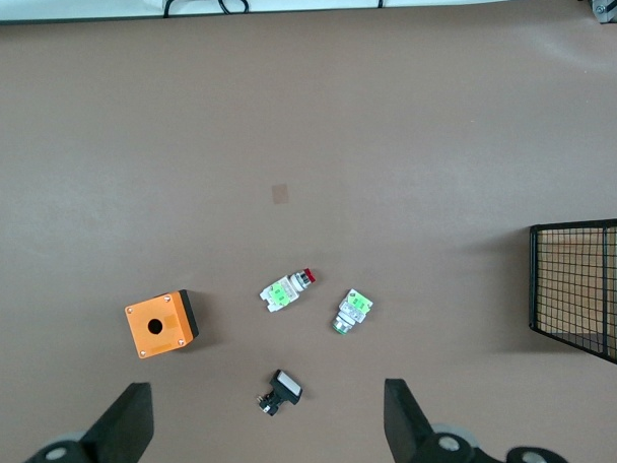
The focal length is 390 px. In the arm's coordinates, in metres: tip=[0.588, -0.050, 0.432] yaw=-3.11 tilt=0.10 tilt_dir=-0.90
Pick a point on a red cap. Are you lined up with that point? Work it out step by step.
Red cap: pixel (310, 276)
Where the gripper would land: (306, 280)
Error right in the picture ≈ 0.005 m
Error up in the picture ≈ 0.006 m
Picture right, in the arm's axes = (cos(yaw), sin(yaw)) = (cos(-3.11), sin(-3.11)) = (-1.000, -0.032)
Picture up, in the arm's axes = (-sin(yaw), cos(yaw)) = (0.032, -1.000)
Move = error right · picture right + error up · picture up = 0.005 · (-1.000, -0.032) + 0.006 · (0.032, -1.000) = (-0.005, -0.006) m
Target = tip + move = (0.588, -0.050) + (-0.005, -0.006) = (0.583, -0.056) m
Length of the move = √((-0.005)² + (-0.006)²) = 0.008 m
Lined up (within 0.02 m)? 0.008 < 0.02, so yes
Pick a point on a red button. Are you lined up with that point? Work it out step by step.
Red button: pixel (287, 289)
Where the gripper would land: (306, 280)
Error right in the picture ≈ -0.028 m
Error up in the picture ≈ -0.013 m
Picture right, in the arm's axes = (cos(yaw), sin(yaw)) = (cos(-3.11), sin(-3.11)) = (-1.000, -0.032)
Picture up, in the arm's axes = (-sin(yaw), cos(yaw)) = (0.032, -1.000)
Move = error right · picture right + error up · picture up = -0.028 · (-1.000, -0.032) + (-0.013) · (0.032, -1.000) = (0.028, 0.014) m
Target = tip + move = (0.588, -0.050) + (0.028, 0.014) = (0.616, -0.036) m
Length of the move = √(0.028² + 0.014²) = 0.031 m
Lined up (within 0.02 m)? 0.031 ≥ 0.02, so no
